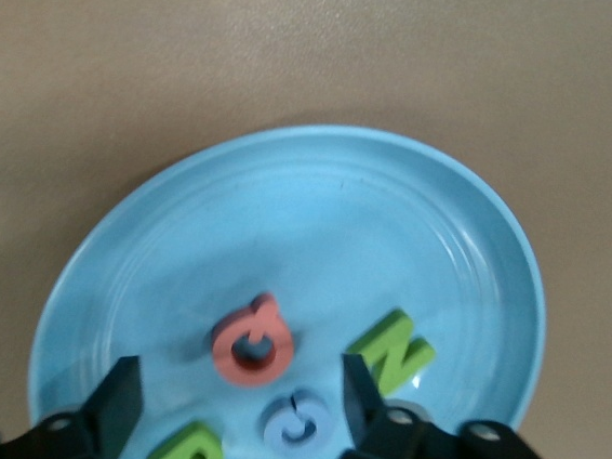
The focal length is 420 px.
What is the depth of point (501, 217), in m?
0.151
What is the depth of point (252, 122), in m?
0.154
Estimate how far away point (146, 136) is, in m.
0.149
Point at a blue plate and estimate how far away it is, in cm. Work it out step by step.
Pixel: (358, 224)
Opposite edges: (49, 299), (543, 299)
Size in pixels = 543 - 49 = 494 px
Actual size: about 18.1 cm
Distance = focal length * actual size / size in pixels = 420 * 18.1 / 494 = 15.4 cm
